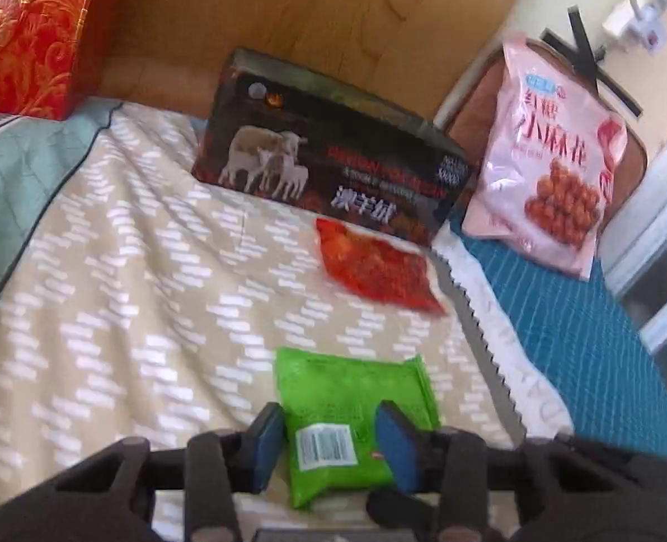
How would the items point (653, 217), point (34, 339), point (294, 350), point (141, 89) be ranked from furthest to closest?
1. point (653, 217)
2. point (141, 89)
3. point (294, 350)
4. point (34, 339)

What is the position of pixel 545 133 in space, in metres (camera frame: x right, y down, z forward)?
(0.217, -0.148, 0.378)

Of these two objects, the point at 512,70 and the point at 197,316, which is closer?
the point at 197,316

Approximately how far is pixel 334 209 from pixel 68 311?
0.656ft

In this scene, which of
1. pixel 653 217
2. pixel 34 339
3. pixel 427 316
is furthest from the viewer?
pixel 653 217

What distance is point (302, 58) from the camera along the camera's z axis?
14.96 inches

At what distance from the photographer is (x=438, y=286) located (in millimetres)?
299

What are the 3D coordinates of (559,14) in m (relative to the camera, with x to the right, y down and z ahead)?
(0.260, -0.311, 0.370)

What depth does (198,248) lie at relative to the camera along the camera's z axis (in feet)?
0.687

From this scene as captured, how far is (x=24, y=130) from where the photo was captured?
0.228m

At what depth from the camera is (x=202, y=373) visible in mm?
159

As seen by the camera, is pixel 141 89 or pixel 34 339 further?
pixel 141 89

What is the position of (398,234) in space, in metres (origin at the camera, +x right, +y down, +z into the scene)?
(0.051, -0.030, 0.330)

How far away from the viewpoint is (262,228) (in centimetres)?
25.3

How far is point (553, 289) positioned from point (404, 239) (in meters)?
0.182

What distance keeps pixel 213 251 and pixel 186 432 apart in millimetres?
106

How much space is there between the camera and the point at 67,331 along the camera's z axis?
5.62 inches

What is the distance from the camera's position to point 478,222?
0.404 meters

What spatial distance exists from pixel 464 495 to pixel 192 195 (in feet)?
0.764

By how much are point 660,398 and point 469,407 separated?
1.074 ft

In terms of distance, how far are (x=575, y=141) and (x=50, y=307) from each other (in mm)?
470

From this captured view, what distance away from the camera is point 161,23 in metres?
0.320
